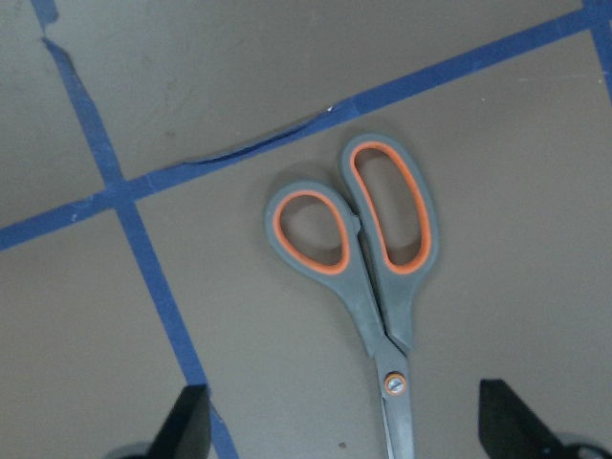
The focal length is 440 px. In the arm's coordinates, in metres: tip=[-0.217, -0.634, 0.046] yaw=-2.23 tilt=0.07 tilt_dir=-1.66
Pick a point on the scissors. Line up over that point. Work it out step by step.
Scissors: at (383, 295)
Where the gripper would land: (325, 338)
Gap right in the picture ≈ 0.027 m
Gap up in the picture ≈ 0.024 m
Picture right, in the arm's axes = (cos(yaw), sin(yaw)) = (cos(-2.23), sin(-2.23)) = (-0.612, -0.790)
Picture up, in the arm's axes = (-sin(yaw), cos(yaw)) = (0.790, -0.612)
Move = gap right · picture right + gap up · picture up = 0.027 · (-0.612, -0.790) + 0.024 · (0.790, -0.612) = (0.002, -0.036) m
New position = tip + move = (-0.217, -0.634) + (0.002, -0.036) = (-0.215, -0.670) m
Length of the move = √(0.002² + (-0.036)²) = 0.036 m
Lined up before the move (within 0.02 m)? 0.036 ≥ 0.02, so no
